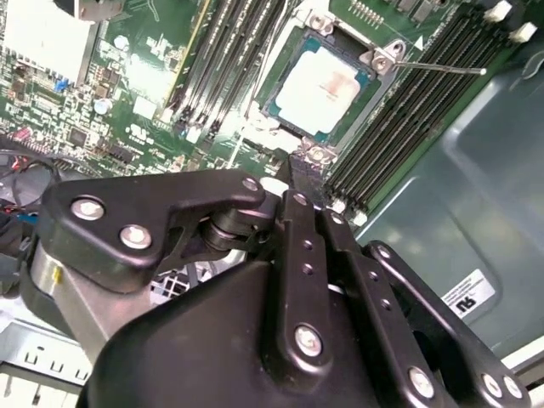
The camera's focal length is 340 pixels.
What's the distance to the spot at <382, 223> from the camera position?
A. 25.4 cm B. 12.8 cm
A. 25.4 cm
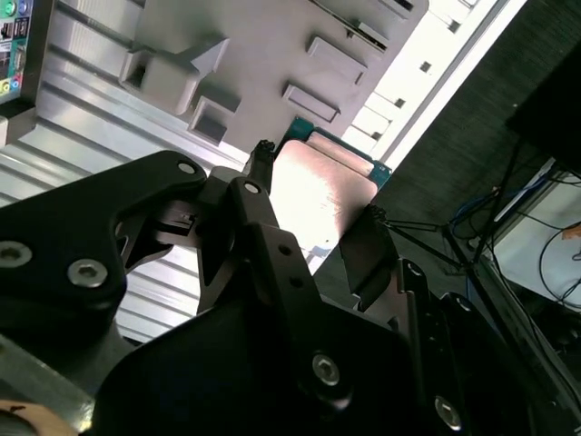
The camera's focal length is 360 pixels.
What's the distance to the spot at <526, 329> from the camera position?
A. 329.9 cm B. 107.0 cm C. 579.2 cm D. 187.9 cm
B. 107.0 cm
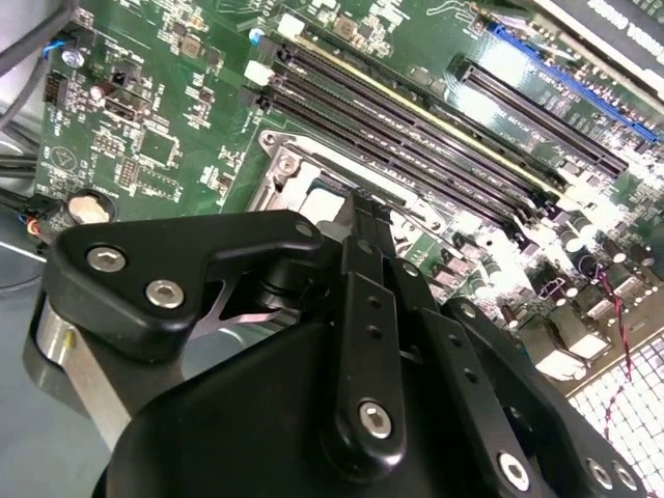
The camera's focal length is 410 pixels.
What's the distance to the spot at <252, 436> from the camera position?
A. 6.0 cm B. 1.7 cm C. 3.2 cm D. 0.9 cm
A. 6.0 cm
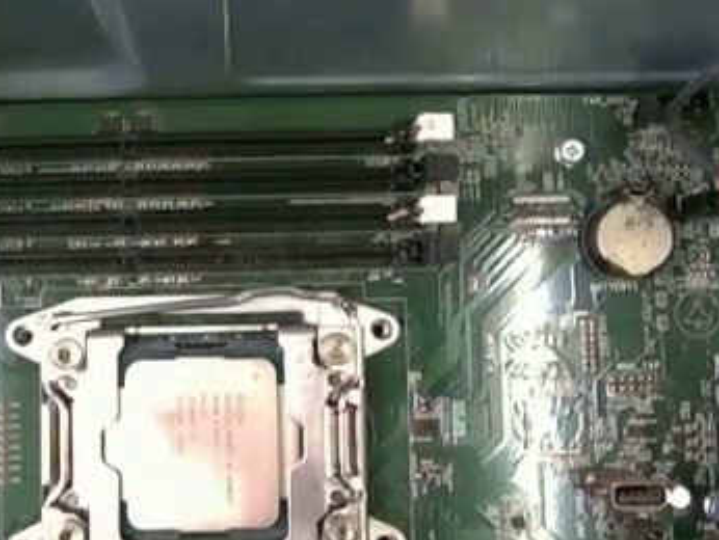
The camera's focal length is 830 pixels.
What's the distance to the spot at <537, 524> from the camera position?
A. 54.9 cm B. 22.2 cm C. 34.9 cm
B. 22.2 cm
